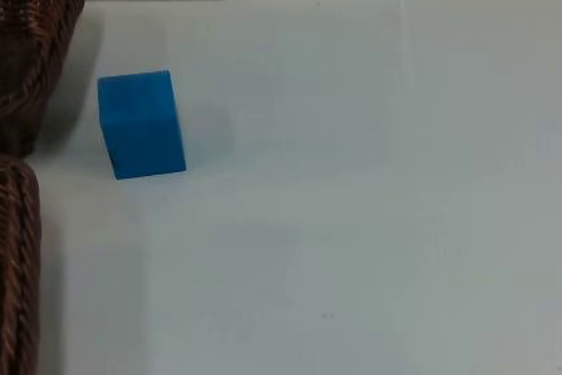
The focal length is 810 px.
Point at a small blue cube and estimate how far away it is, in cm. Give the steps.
Location: (140, 125)
Opposite edges: (132, 74), (147, 175)
Size in the image = √((147 − 132)² + (175 − 74)²) = 102 px
Actual size ≈ 6.7 cm
Depth = focal length × actual size ÷ size in the image = 810 × 6.7 ÷ 102 = 53.2 cm
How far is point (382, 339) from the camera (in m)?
0.473
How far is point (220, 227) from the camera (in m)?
0.533
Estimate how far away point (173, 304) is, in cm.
49.2
